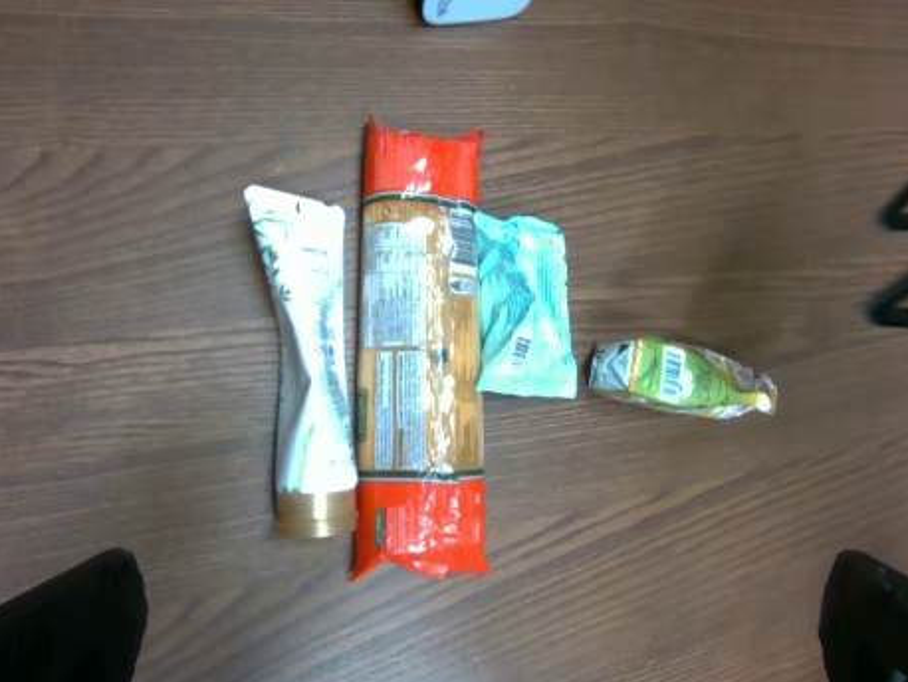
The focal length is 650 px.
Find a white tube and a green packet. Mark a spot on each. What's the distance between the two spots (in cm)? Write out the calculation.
White tube: at (300, 227), depth ≈ 39.9 cm
Green packet: at (665, 375), depth ≈ 44.4 cm
Difference in the image plane ≈ 25.7 cm
Depth difference = 44.4 - 39.9 = 4.5 cm
Straight-line distance = √(difference in the image plane² + depth difference²) = √(25.7² + 4.5²) = 26.1 cm
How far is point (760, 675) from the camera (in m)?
0.496
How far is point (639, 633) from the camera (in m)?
0.471
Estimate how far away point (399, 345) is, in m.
0.409
